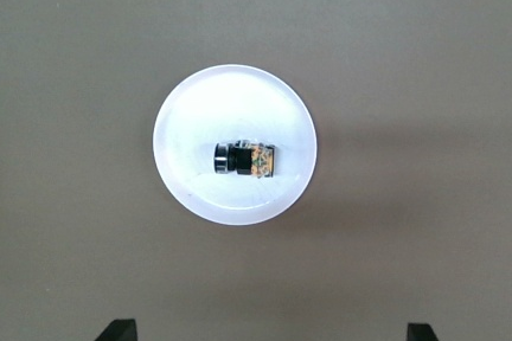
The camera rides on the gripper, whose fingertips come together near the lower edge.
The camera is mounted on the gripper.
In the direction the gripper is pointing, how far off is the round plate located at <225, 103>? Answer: 14.6 in.
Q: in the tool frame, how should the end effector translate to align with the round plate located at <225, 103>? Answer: 3.0 in left / 3.6 in up.
